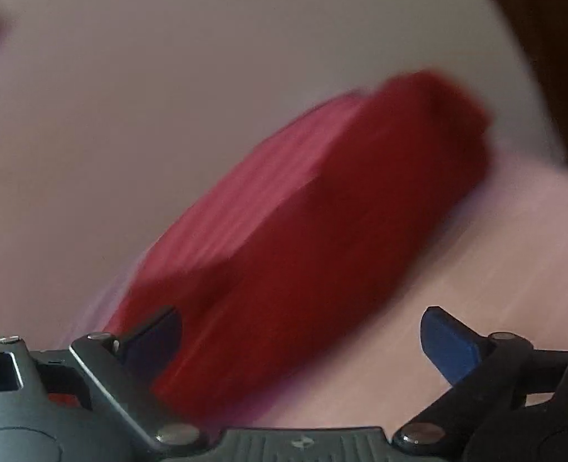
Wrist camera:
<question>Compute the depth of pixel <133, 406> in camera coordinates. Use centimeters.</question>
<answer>6.4</answer>
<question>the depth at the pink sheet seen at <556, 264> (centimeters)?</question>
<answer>18.8</answer>
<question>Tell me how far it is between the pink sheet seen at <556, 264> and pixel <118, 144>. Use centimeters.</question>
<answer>37.2</answer>
